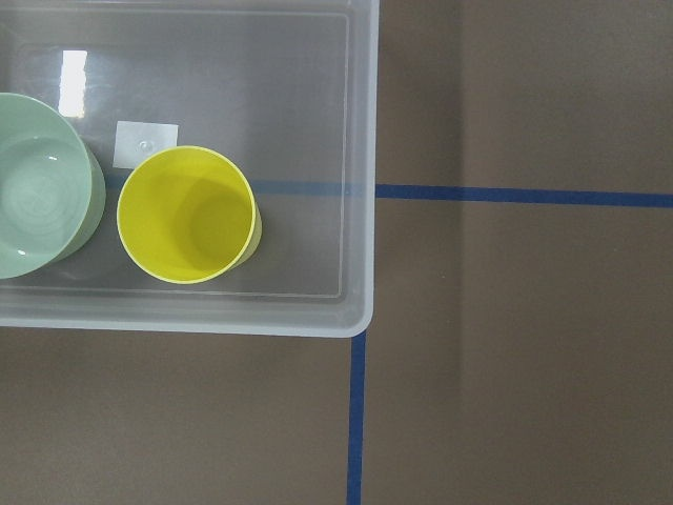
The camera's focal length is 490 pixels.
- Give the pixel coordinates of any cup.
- (187, 214)
